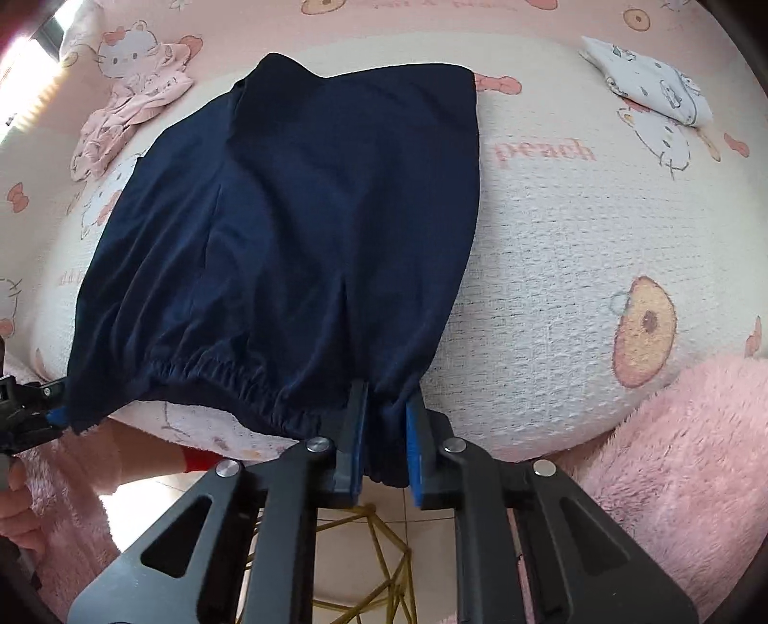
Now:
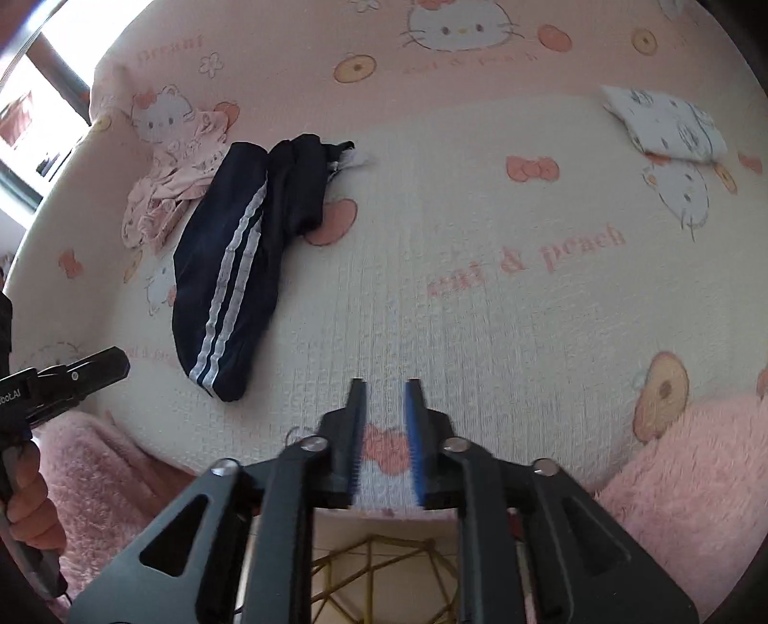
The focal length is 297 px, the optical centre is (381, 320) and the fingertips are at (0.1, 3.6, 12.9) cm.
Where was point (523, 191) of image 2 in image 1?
[479, 98]
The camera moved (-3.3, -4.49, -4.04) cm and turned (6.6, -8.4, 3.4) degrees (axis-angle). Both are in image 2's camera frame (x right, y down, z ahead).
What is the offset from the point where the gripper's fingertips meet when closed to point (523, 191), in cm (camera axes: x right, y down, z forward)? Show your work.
Match in image 1: (479, 98)
Lens distortion: too large to triangulate
Estimated depth ≈ 22.2 cm
Right of the camera ≈ 12.6 cm
Down from the camera ≈ -11.5 cm
Offset = (right, down, depth) - fingertips = (12.6, -11.5, 22.2) - (0.1, 3.6, 12.9) = (12.5, -15.1, 9.3) cm
Between the fingers? no
